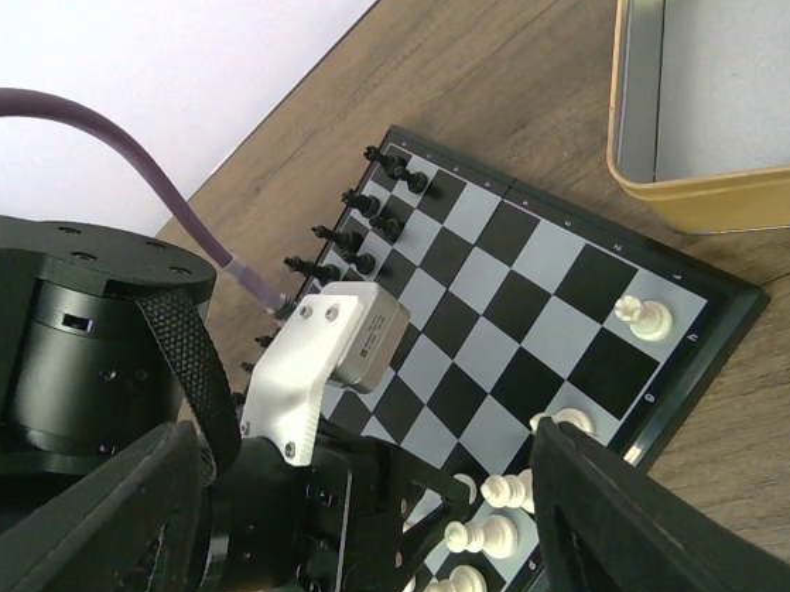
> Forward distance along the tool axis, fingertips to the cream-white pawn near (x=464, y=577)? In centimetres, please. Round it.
Moving straight along its axis, the tool tip reaches the level of the cream-white pawn near (x=464, y=577) after 10 centimetres.
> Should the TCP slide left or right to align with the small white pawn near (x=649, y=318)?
From the hand's current position, the small white pawn near (x=649, y=318) is to the right.
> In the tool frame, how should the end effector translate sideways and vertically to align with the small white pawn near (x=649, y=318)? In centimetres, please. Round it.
The alignment correction needed for the small white pawn near (x=649, y=318) in gripper coordinates is 12 centimetres right and 5 centimetres down.
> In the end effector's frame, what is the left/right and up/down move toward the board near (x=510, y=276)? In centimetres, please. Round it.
In the gripper's frame, pointing the fingers straight at the board near (x=510, y=276) calls for a shift of 8 centimetres right and 7 centimetres down.
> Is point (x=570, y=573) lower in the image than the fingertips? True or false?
True.
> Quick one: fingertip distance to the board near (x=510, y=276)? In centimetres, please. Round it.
The gap from the gripper tips to the board near (x=510, y=276) is around 23 centimetres.
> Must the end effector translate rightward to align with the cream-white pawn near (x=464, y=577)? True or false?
true
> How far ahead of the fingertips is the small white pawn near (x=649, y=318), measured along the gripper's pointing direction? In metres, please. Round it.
The axial distance from the jaws to the small white pawn near (x=649, y=318) is 0.13 metres.
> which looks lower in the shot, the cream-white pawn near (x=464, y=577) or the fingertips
In the shot, the cream-white pawn near (x=464, y=577) appears lower than the fingertips.
